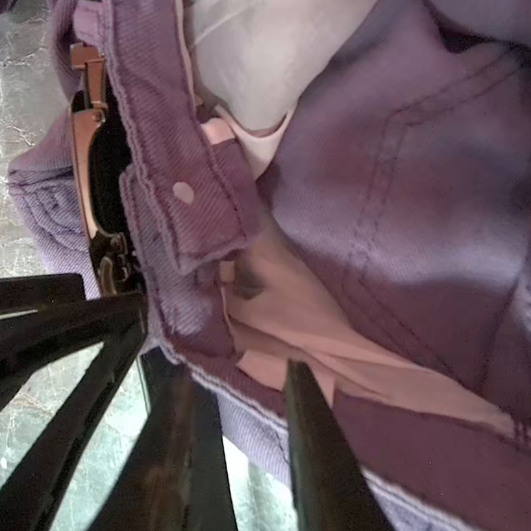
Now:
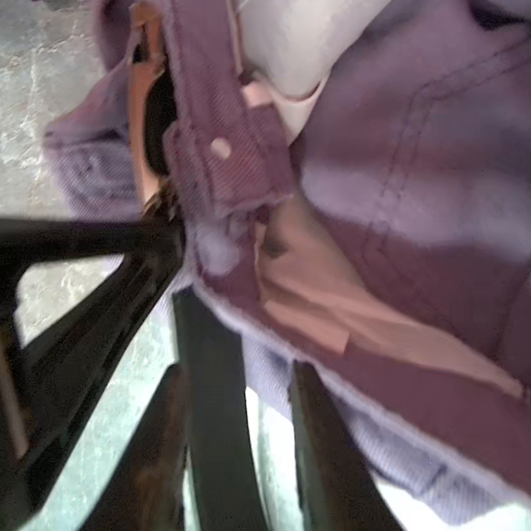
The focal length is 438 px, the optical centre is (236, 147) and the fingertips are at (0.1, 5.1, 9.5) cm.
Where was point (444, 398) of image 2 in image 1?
[438, 449]
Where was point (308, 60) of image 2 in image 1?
[273, 94]
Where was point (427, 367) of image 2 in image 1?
[417, 412]
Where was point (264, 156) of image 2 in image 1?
[230, 197]
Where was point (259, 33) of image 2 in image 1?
[219, 68]
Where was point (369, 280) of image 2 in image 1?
[351, 314]
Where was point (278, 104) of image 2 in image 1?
[242, 139]
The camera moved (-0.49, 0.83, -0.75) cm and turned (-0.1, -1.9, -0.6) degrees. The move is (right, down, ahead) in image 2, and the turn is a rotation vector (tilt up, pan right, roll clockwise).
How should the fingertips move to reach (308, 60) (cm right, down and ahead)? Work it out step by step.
Same point in image 1: (273, 94)
Lens distortion: small, but non-square pixels can throw off triangulation
Depth ≈ 16.5 cm
Right of the camera ≈ 2.7 cm
Down from the camera ≈ -3.1 cm
From the fingertips = (right, down, depth) - fingertips = (2.7, -3.1, 16.5) - (0.1, 5.1, 9.5) = (2.6, -8.2, 7.0) cm
Between the fingers? no
